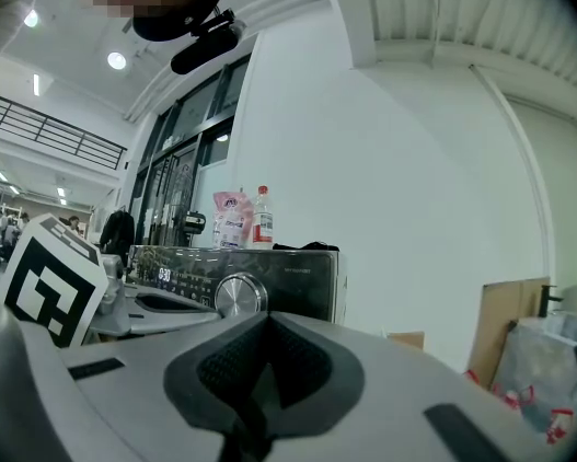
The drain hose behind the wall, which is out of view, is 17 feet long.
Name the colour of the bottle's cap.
The bottle's cap is red.

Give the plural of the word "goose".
Geese

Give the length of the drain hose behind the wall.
17 feet

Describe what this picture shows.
A wide-angle view, with dark gripper parts at the bottom, shows a washer-like machine with a control panel against a tall white wall, with a bottle and a pink bag on top of it.

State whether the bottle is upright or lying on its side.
Upright

Report the point-to-point distance between the dial at (237, 297) and the spot at pixel (261, 137). [centimeters]
about 131.9 cm

